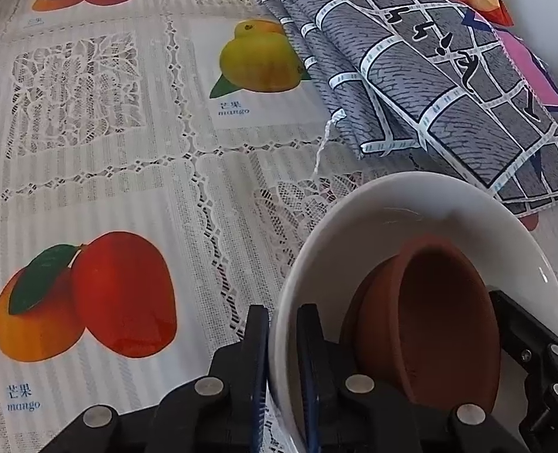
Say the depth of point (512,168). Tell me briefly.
I'd estimate 13 cm.
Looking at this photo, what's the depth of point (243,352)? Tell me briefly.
Point (243,352) sits about 9 cm away.
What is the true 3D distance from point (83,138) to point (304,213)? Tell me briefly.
Roughly 12 cm in a straight line.
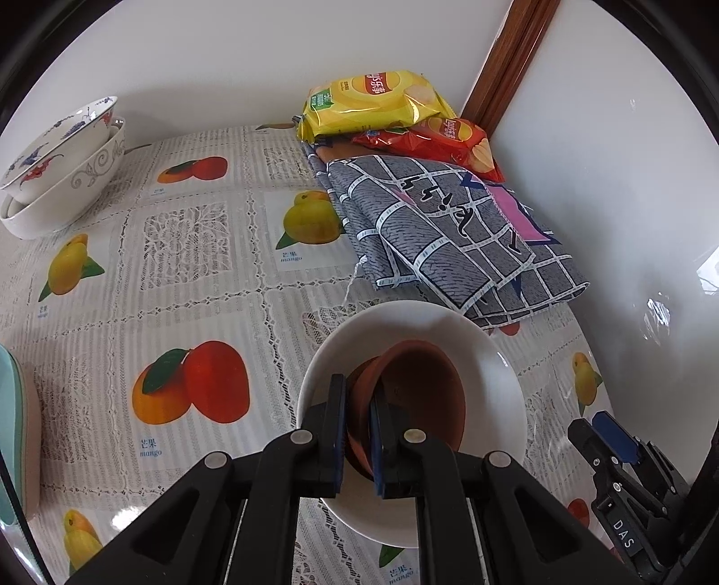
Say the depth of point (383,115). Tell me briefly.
I'd estimate 26 cm.
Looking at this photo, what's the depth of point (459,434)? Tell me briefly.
Point (459,434) sits about 12 cm away.
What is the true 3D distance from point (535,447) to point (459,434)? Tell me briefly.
Roughly 13 cm in a straight line.
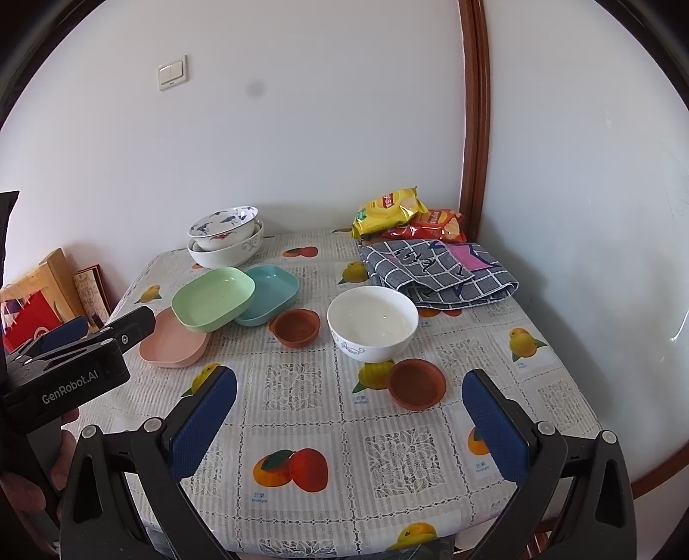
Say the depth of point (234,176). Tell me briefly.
I'd estimate 61 cm.
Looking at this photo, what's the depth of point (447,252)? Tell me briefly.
Point (447,252) sits about 51 cm away.
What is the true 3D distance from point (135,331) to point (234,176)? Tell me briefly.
Roughly 63 cm in a straight line.
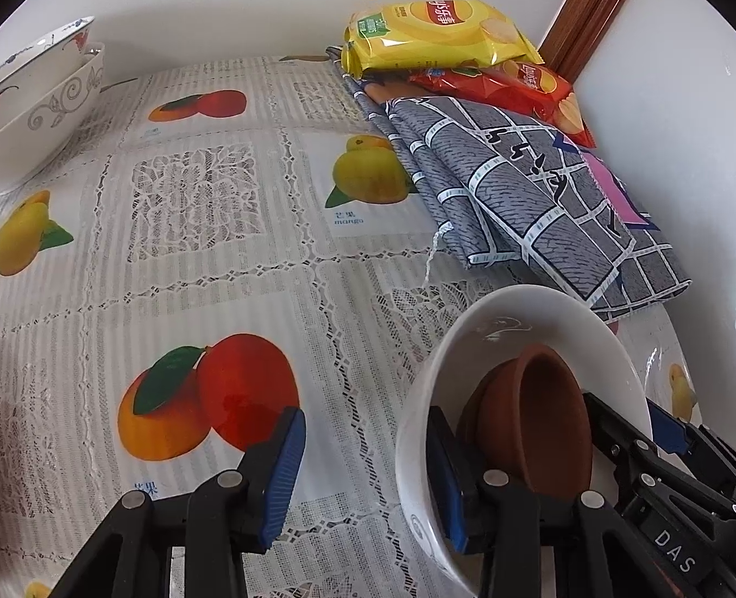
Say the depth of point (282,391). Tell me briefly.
I'd estimate 13 cm.
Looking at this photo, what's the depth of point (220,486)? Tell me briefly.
Point (220,486) sits about 7 cm away.
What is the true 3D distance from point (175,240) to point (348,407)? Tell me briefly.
Roughly 12 cm in a straight line.
